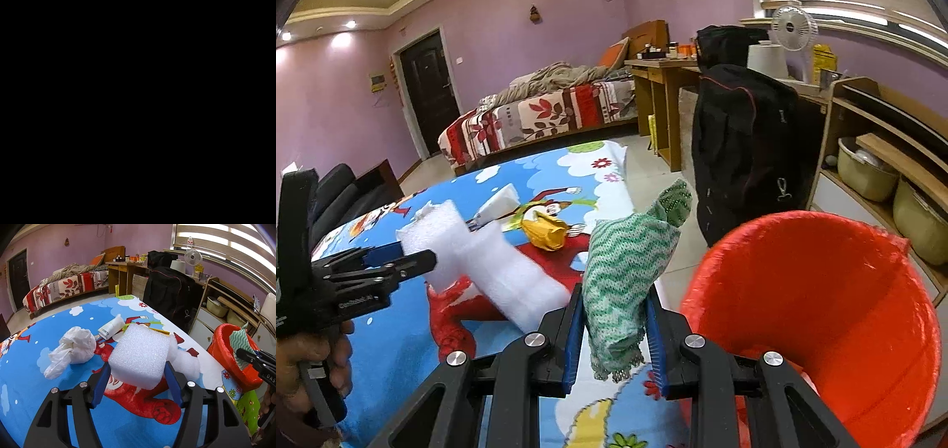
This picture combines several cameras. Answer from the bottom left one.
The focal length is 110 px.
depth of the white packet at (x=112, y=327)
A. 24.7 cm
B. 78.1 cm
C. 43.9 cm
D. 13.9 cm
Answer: A. 24.7 cm
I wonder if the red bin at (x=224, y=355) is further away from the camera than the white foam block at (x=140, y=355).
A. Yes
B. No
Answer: A. Yes
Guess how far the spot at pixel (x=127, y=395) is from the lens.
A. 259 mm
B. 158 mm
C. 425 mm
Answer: B. 158 mm
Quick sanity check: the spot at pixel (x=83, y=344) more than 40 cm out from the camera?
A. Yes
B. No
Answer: B. No
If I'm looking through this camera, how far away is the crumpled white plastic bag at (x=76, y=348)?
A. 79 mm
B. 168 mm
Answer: B. 168 mm
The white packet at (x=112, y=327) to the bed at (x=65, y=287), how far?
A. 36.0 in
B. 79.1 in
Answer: B. 79.1 in
